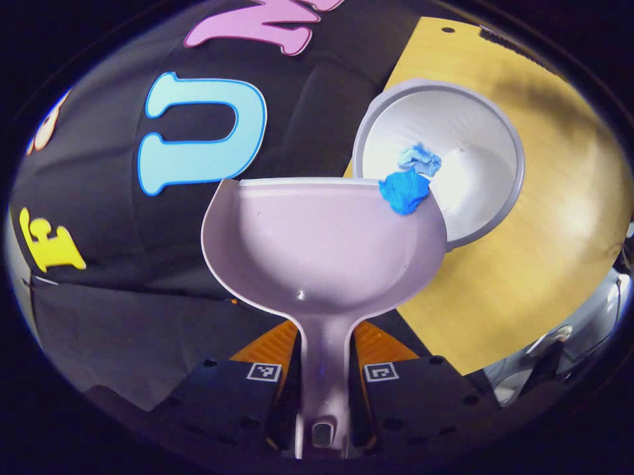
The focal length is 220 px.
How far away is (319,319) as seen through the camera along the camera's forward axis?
111 millimetres

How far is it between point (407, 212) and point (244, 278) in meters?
0.142

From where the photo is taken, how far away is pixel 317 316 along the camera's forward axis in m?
0.113

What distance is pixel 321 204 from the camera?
0.172 m

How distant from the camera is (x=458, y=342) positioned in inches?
6.86

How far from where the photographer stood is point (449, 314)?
0.625 feet

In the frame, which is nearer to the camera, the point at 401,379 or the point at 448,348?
the point at 401,379

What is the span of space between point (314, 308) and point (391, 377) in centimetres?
8.0

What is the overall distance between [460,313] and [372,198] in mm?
173

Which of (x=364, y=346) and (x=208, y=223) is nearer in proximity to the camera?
(x=364, y=346)

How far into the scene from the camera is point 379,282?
5.83 inches

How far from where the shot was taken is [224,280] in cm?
12.8

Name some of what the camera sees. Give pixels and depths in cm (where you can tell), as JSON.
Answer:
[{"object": "white bin", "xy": [482, 132]}, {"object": "dustpan", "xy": [323, 244], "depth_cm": 16.1}]

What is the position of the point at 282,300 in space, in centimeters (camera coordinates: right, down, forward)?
(-2.5, 5.1, 14.4)

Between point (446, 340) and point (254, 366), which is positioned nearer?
point (254, 366)

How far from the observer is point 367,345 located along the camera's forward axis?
3.67 inches

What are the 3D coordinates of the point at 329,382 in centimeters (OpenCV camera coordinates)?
(0.6, 8.1, 8.1)

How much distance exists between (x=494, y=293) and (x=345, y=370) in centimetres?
17.5
